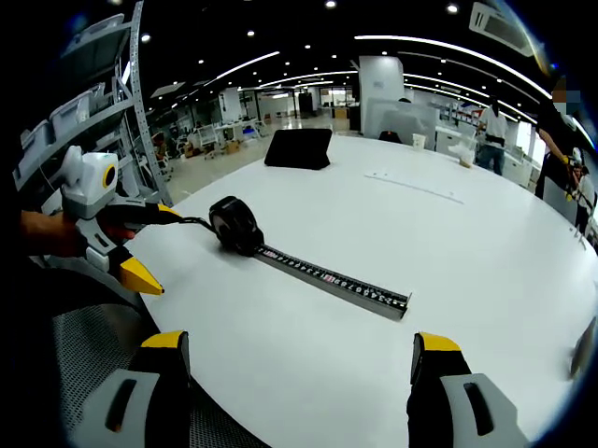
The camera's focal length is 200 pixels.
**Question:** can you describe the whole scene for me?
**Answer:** a wide-angle view looks across a big white table in a large open room with a dark ceiling and bright strip lights. a tape measure lies extended on the table, with a dark flat object behind it and a gripper with yellow tips reaching in from the left. there are metal shelves holding bins on the left, and people standing further back on the right.

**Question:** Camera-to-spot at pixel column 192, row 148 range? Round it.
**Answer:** 3.9 meters

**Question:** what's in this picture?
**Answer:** a tape measure with its blade pulled out lies on a white table in a large office or workshop, with gripper fingers showing at the edges.

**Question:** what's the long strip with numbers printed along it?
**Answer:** it's the pulled-out blade of a tape measure.

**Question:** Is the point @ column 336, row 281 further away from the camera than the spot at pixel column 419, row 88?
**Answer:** no

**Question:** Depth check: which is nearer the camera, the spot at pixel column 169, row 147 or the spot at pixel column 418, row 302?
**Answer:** the spot at pixel column 418, row 302

